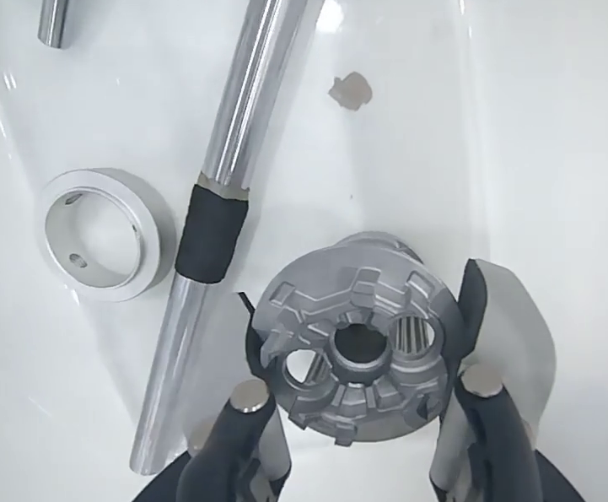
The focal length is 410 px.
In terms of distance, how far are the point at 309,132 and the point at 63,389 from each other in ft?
0.536

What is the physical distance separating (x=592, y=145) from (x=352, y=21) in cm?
9.1

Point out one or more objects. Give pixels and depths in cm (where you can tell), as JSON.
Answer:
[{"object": "aluminium ring", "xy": [103, 235]}, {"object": "grey cast hub", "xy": [357, 370], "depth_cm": 10.2}, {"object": "long steel rod", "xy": [256, 67], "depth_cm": 14.1}]

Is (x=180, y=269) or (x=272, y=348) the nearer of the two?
(x=272, y=348)

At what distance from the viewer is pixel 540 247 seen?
0.444 ft

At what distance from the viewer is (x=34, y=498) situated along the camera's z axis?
225mm

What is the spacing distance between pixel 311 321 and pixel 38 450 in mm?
190

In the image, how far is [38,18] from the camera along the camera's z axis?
15.8 cm

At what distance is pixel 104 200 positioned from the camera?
0.171 metres

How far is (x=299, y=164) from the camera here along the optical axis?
0.150 metres

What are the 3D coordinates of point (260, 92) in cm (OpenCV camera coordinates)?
(-1.5, -5.3, 14.4)

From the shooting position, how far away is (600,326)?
0.137m

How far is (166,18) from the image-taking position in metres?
0.147

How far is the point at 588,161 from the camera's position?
12.4cm

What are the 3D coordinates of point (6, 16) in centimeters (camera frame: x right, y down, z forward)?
(-10.7, -8.4, 16.1)

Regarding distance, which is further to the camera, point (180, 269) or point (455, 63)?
point (180, 269)

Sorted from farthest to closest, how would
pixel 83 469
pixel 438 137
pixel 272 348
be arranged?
pixel 83 469 > pixel 438 137 > pixel 272 348

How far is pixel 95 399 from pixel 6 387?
46 mm
